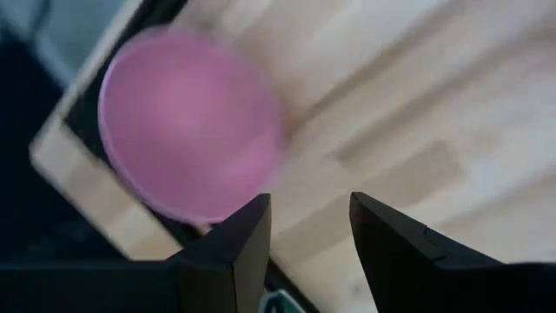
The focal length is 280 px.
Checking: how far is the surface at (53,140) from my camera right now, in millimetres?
349 mm
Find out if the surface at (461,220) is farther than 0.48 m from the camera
No
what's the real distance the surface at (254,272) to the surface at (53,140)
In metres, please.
0.393 m
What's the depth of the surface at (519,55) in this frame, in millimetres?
199 mm
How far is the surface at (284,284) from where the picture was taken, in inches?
12.7 in
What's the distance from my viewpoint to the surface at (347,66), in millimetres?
232 mm
